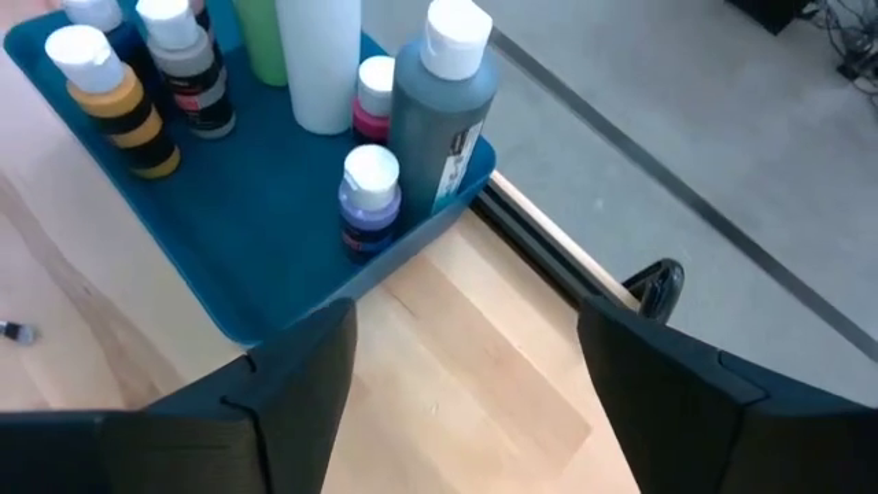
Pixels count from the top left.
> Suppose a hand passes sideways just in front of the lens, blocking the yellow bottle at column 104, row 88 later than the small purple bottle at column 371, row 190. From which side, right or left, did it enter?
right
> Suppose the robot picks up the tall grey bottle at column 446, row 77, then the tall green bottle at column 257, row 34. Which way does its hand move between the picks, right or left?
left
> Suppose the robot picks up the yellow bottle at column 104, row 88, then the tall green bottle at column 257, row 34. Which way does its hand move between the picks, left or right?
right
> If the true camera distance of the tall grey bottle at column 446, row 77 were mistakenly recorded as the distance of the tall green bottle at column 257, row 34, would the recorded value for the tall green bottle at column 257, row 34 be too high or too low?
too low
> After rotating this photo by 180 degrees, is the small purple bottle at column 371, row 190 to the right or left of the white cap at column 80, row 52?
left
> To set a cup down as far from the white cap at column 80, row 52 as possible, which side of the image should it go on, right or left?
right
